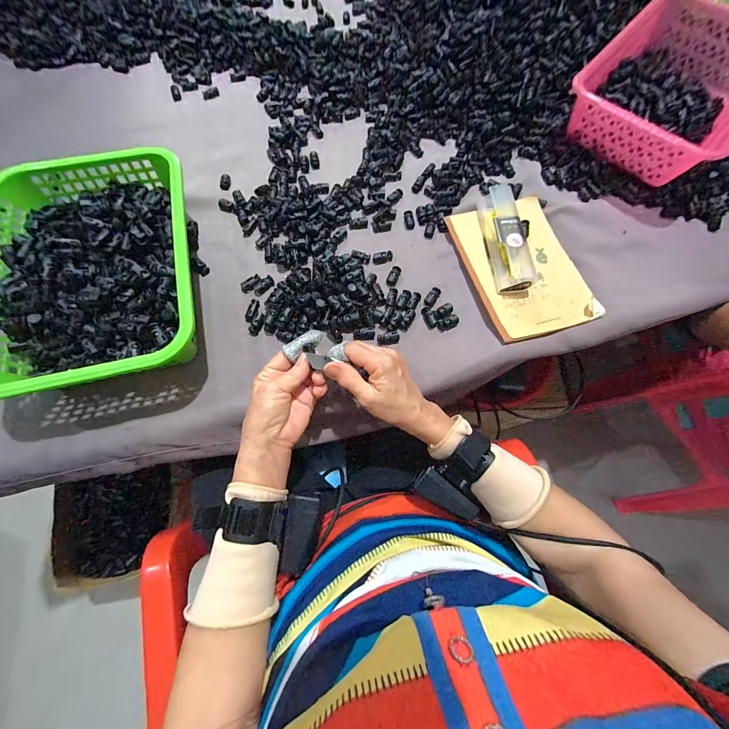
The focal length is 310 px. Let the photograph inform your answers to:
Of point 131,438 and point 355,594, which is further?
point 131,438

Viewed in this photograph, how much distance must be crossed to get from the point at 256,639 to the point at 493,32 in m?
0.859

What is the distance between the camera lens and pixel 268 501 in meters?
0.295

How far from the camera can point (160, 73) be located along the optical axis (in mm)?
554

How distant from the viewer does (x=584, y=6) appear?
480 millimetres

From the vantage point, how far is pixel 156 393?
0.369m

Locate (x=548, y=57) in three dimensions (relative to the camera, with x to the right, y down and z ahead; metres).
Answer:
(0.283, -0.473, 0.482)

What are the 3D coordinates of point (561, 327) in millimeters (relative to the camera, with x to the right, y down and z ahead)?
(255, -48, 405)

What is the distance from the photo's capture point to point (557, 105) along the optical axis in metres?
0.492

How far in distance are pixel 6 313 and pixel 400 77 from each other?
65.3cm

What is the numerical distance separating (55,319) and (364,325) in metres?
0.330

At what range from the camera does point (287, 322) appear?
38.9 centimetres

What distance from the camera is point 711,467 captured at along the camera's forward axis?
0.610m

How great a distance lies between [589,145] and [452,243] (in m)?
0.262

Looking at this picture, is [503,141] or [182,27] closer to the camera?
[503,141]

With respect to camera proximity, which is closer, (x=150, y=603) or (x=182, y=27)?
(x=150, y=603)

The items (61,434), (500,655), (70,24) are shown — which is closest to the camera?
(500,655)

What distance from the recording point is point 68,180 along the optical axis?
398mm

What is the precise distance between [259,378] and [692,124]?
2.258 feet

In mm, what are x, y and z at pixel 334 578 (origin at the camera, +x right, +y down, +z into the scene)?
(-28, 198, 289)

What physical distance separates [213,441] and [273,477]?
108 mm

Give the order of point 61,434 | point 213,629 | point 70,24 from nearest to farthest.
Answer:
point 213,629, point 61,434, point 70,24

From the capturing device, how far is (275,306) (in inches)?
15.40
